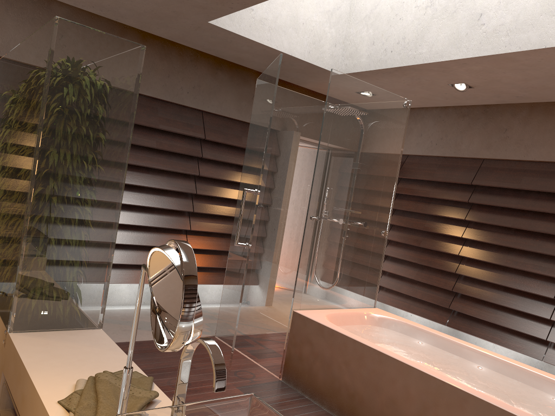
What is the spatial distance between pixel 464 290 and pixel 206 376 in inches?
118

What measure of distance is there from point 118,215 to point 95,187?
6.0 inches

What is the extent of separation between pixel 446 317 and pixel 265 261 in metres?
2.18

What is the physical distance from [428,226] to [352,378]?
2.91 metres

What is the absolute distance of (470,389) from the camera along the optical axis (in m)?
2.35

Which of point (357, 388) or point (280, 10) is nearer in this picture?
point (357, 388)

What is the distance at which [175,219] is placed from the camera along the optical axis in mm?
4875

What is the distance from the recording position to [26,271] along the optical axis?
5.98 feet

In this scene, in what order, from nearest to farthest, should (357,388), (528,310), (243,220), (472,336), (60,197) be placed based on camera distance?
(60,197) < (357,388) < (243,220) < (528,310) < (472,336)

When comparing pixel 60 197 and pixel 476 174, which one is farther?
pixel 476 174

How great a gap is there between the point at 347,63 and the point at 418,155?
1721mm

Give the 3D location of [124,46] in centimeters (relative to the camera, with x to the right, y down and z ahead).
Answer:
(-62, -65, 194)

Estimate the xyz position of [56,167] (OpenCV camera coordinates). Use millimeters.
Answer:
(-845, -157, 1840)

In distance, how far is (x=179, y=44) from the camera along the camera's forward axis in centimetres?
469

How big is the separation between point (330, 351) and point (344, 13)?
3133 millimetres

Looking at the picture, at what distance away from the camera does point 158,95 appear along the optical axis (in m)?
4.63

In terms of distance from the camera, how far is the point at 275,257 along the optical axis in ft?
14.3

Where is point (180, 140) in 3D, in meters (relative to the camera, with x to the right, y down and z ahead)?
(-0.97, -0.68, 4.82)

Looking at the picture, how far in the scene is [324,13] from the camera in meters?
4.38

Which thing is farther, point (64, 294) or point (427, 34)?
point (427, 34)

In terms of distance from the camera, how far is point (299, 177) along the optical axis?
4.42m

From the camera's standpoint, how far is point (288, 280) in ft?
14.7

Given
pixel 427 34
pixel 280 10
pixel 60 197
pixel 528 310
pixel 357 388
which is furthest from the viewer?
pixel 528 310
